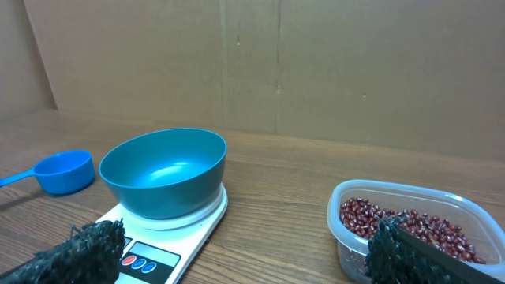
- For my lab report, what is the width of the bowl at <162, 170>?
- About 5.4 inches
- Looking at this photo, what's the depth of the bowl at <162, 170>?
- About 16.6 inches
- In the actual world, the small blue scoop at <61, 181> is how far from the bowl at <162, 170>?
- About 6.7 inches
